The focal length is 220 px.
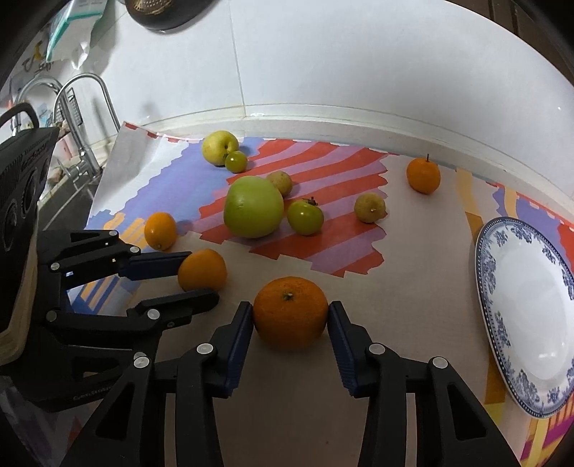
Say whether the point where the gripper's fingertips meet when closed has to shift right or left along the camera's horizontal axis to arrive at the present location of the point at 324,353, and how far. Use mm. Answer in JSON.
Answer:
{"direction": "right", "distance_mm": 19}

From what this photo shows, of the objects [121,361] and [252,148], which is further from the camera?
[252,148]

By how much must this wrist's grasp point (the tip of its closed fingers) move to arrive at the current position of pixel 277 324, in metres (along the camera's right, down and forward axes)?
(-0.007, 0.000, -0.029)

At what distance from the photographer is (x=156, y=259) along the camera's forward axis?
13.0 centimetres

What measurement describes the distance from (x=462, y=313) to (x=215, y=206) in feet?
0.799

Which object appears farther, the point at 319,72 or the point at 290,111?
the point at 290,111

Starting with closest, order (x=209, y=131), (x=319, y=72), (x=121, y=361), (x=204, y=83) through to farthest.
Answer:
(x=121, y=361) → (x=319, y=72) → (x=204, y=83) → (x=209, y=131)

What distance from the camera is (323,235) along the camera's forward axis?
7.05 inches

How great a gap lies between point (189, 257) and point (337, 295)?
0.335ft

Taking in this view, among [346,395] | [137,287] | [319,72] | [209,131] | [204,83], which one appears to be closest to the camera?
[346,395]

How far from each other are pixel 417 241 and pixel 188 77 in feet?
1.315

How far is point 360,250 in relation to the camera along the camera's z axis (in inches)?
6.54

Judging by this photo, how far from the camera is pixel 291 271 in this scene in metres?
0.159

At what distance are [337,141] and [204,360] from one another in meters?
0.283

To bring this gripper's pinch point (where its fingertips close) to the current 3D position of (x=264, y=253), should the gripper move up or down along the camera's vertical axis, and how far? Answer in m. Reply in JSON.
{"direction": "up", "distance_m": 0.031}

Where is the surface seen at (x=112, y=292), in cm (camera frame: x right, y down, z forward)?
(-16.5, 4.3, 15.5)

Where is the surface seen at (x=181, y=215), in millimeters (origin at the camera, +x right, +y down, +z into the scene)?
(-116, -34, 215)

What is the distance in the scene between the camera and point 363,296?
14.1cm

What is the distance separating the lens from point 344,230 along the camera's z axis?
0.180m

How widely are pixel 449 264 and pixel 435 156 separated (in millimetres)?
158

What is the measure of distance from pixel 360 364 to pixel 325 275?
0.088 m

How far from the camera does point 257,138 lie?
0.300m

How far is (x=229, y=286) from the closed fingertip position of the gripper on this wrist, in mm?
52

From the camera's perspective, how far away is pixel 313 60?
7.90 inches

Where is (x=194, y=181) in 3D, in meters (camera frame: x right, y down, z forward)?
(-0.123, -0.084, 0.257)

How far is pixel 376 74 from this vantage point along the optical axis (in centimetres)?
18.9

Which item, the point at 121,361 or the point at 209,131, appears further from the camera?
the point at 209,131
